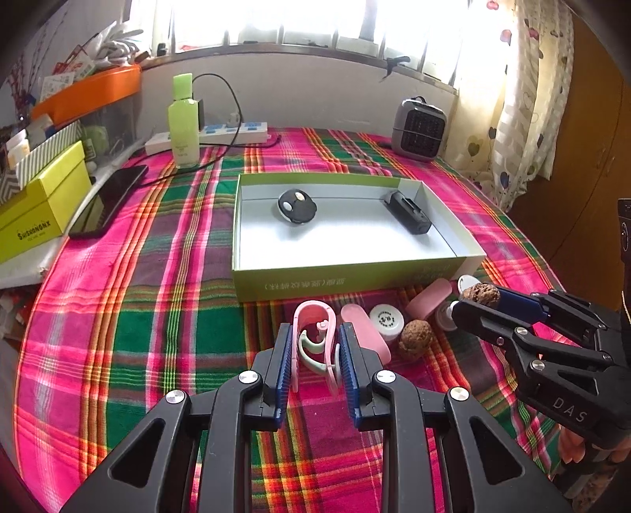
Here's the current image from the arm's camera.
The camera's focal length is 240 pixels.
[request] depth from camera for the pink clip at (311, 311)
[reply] around 0.124 meters
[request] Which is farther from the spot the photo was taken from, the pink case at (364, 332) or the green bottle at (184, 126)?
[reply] the green bottle
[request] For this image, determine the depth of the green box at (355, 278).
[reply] around 0.182 meters
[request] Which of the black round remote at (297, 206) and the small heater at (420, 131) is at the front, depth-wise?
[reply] the black round remote
